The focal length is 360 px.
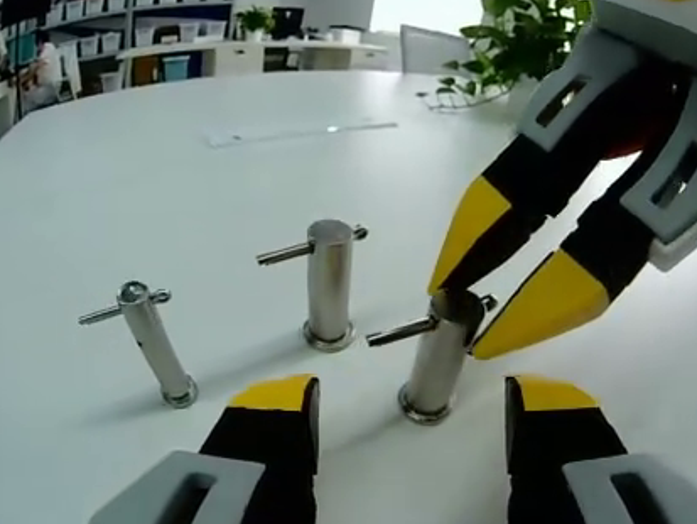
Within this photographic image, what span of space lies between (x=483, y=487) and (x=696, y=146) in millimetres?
148

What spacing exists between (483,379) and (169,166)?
358mm

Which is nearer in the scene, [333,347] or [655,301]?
[333,347]

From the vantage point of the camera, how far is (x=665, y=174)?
2.82 inches

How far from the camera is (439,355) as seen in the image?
12.4 centimetres

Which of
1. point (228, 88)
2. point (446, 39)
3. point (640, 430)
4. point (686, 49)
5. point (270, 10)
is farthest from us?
point (270, 10)

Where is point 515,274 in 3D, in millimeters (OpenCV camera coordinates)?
(120, 11, 239)

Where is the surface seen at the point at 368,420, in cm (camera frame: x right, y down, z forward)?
(0.7, 7.0, 14.8)

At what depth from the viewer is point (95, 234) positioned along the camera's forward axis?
23.9 cm

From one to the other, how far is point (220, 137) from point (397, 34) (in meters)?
3.811

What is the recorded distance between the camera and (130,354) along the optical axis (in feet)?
0.528

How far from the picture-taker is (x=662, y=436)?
0.394 ft

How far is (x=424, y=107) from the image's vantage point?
2.201 ft

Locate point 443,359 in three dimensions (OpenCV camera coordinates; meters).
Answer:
(0.033, 0.036, 0.124)

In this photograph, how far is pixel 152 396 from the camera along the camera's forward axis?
0.144 metres

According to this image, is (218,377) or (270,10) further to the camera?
(270,10)

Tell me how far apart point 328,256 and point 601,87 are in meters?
0.123

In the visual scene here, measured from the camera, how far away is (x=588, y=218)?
0.293 feet

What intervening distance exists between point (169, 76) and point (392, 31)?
9.183 ft

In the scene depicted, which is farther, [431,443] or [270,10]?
[270,10]

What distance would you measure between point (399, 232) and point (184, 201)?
0.187m

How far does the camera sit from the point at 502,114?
2.389 ft

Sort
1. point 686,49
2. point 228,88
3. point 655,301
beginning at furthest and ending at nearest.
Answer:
point 228,88, point 655,301, point 686,49
